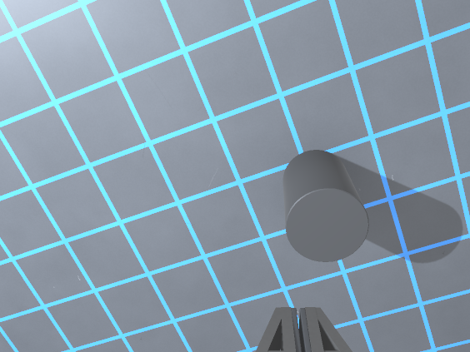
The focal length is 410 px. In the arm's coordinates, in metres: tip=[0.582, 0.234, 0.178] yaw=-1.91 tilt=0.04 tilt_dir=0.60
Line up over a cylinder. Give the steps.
Cylinder: at (322, 207)
Spot straight below the gripper: (285, 164)
Offset right in the image ~ 0.015 m
Offset up in the image ~ 0.000 m
Image right, in the arm's axes = (cos(yaw), sin(yaw)) = (cos(-1.91), sin(-1.91)) = (-0.333, -0.943)
Image up, in the arm's axes = (-sin(yaw), cos(yaw)) = (0.943, -0.333)
Move = offset right * image right + offset up * image up = 0.015 * (-0.333, -0.943) + 0.000 * (0.943, -0.333) = (-0.005, -0.014) m
New position = tip + move = (0.582, 0.234) + (-0.005, -0.014) = (0.577, 0.220) m
Distance to move = sqrt((-0.005)**2 + (-0.014)**2) = 0.015 m
Lined up before moving (within 0.02 m)? 0.015 < 0.02, so yes
